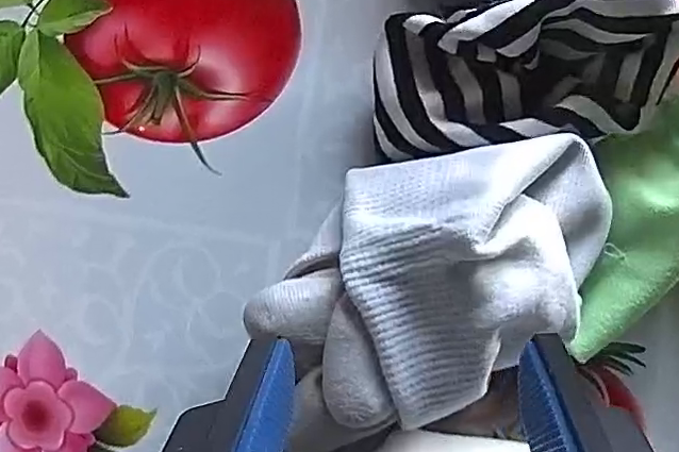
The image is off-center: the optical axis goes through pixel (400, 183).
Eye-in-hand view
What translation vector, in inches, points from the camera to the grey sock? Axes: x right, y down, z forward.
(0.5, 0.8, 5.5)

